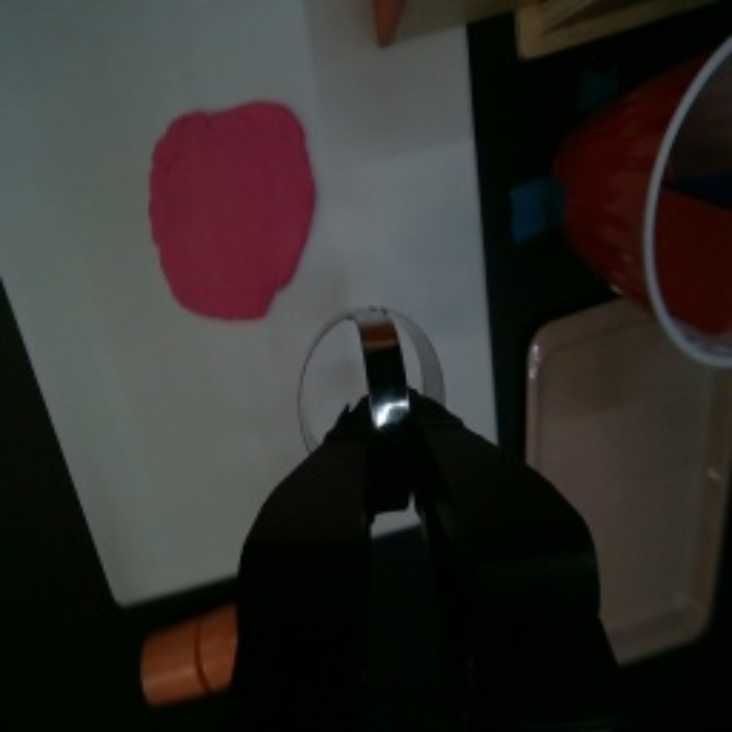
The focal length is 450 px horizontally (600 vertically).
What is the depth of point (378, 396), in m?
0.118
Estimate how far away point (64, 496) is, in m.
0.288
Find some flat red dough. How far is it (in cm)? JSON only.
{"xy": [230, 207], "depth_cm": 25.5}
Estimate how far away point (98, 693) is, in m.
0.328
